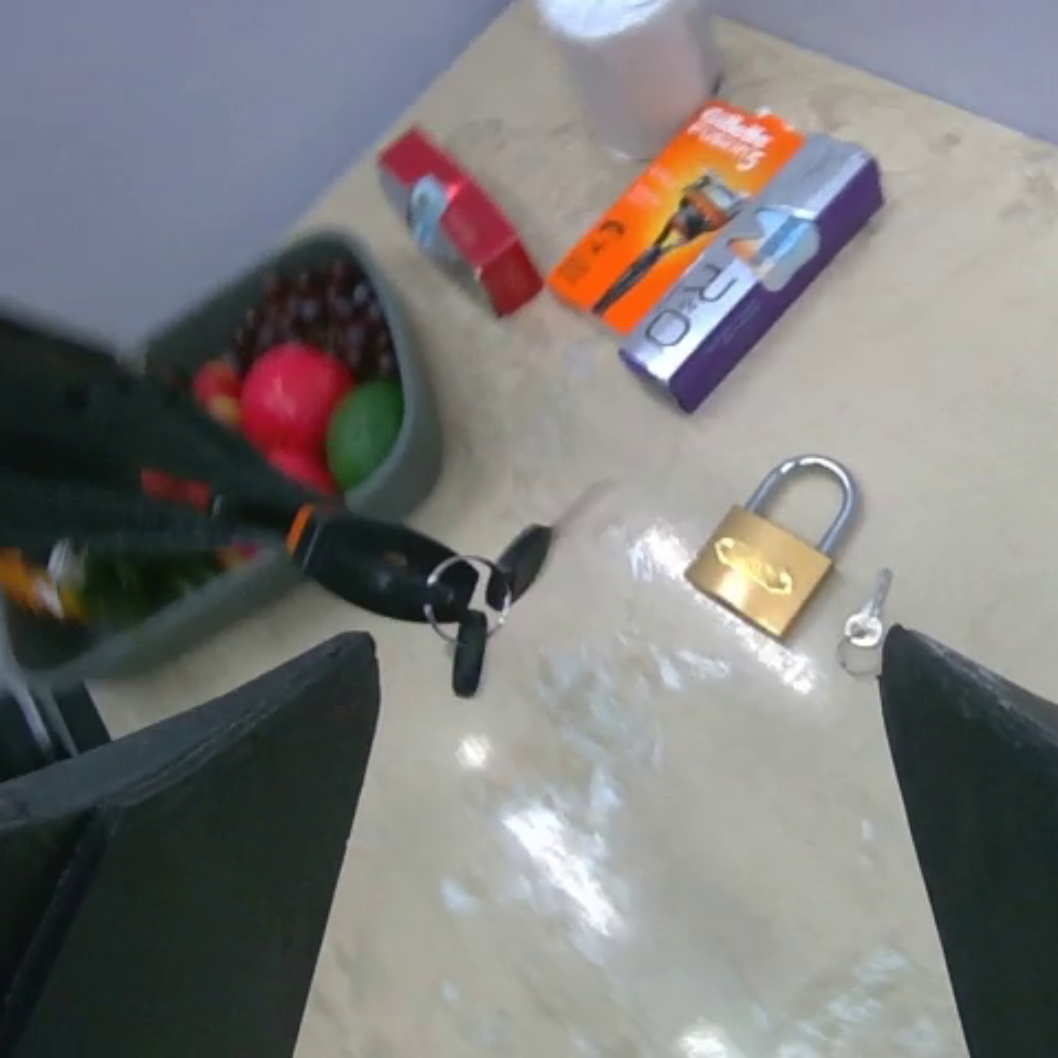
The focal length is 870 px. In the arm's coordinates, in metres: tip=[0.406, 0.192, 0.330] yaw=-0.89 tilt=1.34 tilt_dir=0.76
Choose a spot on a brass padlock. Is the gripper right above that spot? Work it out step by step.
Brass padlock: pixel (752, 567)
Where the gripper would land: (848, 849)
Offset right in the image ~ -0.034 m
Offset up in the image ~ 0.144 m
Image right, in the arm's axes = (cos(yaw), sin(yaw)) = (cos(-0.89), sin(-0.89)) = (0.629, -0.777)
Image up, in the arm's axes = (-sin(yaw), cos(yaw)) = (0.777, 0.629)
Move = offset right * image right + offset up * image up = -0.034 * (0.629, -0.777) + 0.144 * (0.777, 0.629) = (0.091, 0.117) m
New position = tip + move = (0.406, 0.192) + (0.091, 0.117) = (0.497, 0.309) m
Distance to move = sqrt(0.091**2 + 0.117**2) = 0.148 m
Lined up (within 0.02 m)? 0.148 >= 0.02, so no
